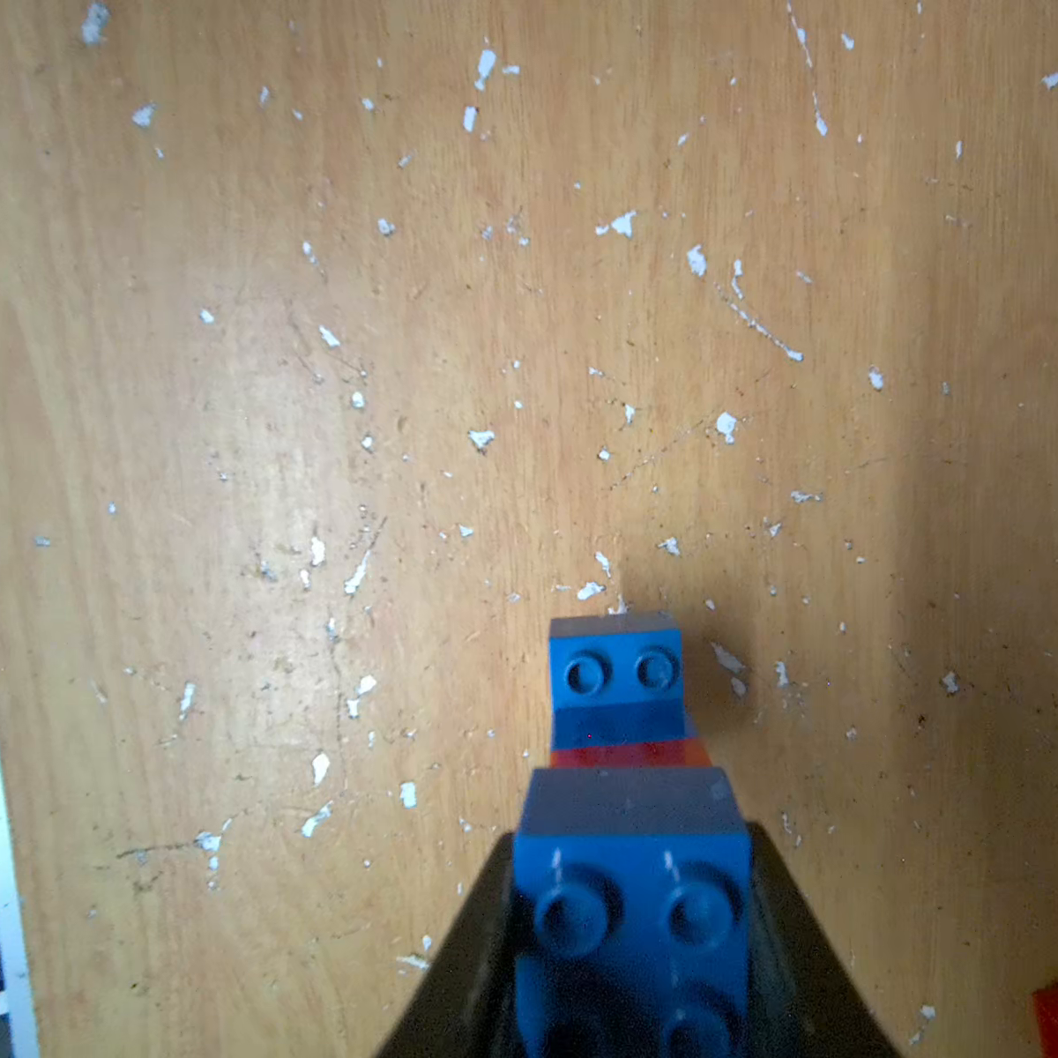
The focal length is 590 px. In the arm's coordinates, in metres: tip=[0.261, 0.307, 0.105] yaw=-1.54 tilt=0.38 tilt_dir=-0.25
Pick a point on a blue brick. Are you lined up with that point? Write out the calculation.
Blue brick: at (614, 659)
Where the gripper would land: (615, 862)
Gap right in the image ≈ 0.004 m
Gap up in the image ≈ 0.019 m
Image right, in the arm's axes = (cos(yaw), sin(yaw)) = (cos(-1.54), sin(-1.54)) = (0.031, -1.000)
Image up, in the arm's axes = (-sin(yaw), cos(yaw)) = (1.000, 0.031)
Move = gap right × image right + gap up × image up = 0.004 × (0.031, -1.000) + 0.019 × (1.000, 0.031) = (0.019, -0.003) m
Target = tip + move = (0.261, 0.307) + (0.019, -0.003) = (0.280, 0.304) m
Distance to move = √(0.019² + (-0.003)²) = 0.019 m
Lined up (within 0.02 m)? 0.019 < 0.02, so yes
